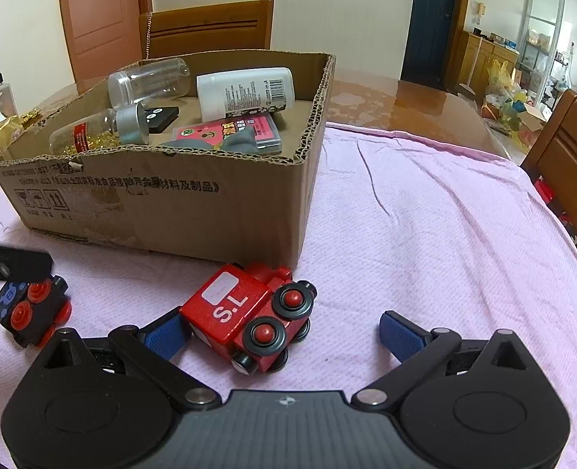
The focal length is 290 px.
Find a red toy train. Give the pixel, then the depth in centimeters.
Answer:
[246, 313], 11.2 centimeters

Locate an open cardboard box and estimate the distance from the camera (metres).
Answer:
(219, 207), 0.131 metres

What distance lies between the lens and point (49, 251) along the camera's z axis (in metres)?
0.171

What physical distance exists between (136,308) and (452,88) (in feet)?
12.572

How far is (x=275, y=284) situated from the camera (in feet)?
0.462

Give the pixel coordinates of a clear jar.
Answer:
(149,80)

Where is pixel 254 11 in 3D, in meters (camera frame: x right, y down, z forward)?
(-0.085, -0.579, 0.587)

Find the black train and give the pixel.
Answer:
[28, 313]

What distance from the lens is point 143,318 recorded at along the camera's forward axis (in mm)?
144

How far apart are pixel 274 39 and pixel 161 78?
5.799 feet

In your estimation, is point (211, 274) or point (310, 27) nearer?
point (211, 274)

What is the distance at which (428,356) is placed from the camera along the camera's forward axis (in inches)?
2.80

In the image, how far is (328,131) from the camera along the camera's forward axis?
11.32 inches

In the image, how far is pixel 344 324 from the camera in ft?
0.484

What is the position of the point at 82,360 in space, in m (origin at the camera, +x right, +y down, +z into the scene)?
(-0.057, 0.034, 0.060)

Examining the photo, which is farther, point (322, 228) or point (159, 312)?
point (322, 228)

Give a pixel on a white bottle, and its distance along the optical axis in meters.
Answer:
(246, 92), 0.221 meters

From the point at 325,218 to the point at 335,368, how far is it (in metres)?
0.104

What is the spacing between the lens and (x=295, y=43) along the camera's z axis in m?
1.635

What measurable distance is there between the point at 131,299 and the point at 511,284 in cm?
25.0

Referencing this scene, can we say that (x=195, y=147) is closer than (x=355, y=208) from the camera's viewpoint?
Yes

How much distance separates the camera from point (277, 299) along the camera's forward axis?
11.6cm
